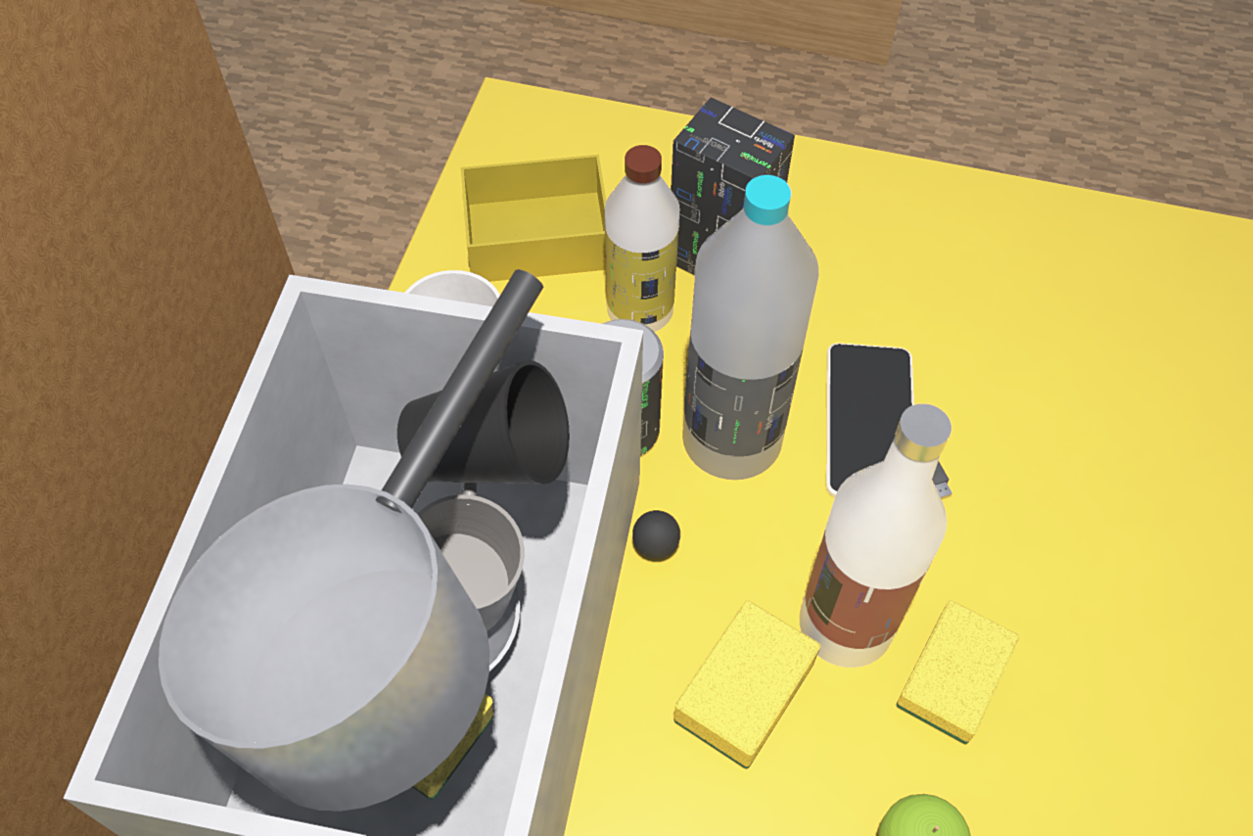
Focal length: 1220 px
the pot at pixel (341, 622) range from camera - 793 millimetres
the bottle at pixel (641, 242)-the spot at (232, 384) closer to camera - the bottle at pixel (641, 242)
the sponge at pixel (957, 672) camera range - 923 millimetres
